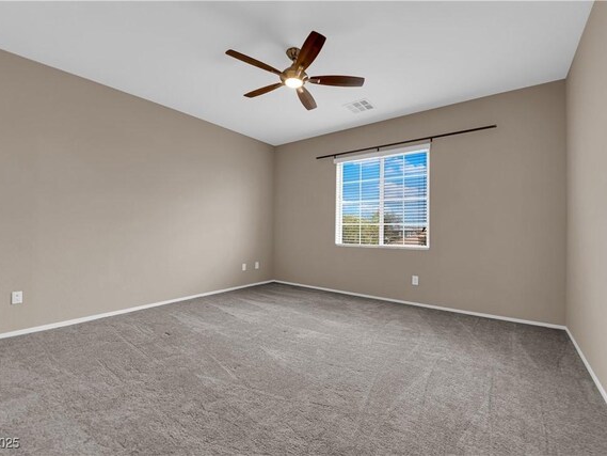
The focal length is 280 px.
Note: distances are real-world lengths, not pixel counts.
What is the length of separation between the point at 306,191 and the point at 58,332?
3931 mm

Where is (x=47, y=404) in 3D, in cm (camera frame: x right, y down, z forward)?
(-154, 106, 168)

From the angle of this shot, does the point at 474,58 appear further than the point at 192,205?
No

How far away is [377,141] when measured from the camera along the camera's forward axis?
4.46m

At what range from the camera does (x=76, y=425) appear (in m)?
1.50

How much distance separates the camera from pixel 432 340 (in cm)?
279

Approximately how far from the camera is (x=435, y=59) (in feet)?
9.14

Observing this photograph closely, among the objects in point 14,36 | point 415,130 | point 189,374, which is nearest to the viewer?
point 189,374

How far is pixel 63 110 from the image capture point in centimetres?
306

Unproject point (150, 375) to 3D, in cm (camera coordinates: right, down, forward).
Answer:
(-111, 107, 204)

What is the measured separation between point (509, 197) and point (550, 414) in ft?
8.17

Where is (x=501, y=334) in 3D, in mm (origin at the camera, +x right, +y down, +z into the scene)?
(2035, 1095, 2920)

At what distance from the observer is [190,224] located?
4.30 meters

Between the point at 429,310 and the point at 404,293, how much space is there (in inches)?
16.7

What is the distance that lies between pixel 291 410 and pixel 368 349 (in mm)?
1102

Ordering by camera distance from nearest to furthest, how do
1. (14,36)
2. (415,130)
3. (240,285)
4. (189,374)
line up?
(189,374) → (14,36) → (415,130) → (240,285)

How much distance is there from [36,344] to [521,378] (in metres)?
4.01

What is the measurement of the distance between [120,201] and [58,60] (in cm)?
154

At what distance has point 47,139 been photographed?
116 inches

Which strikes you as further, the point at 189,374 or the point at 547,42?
the point at 547,42

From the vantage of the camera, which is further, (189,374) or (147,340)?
(147,340)

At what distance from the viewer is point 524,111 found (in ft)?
10.9

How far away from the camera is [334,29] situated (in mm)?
2384
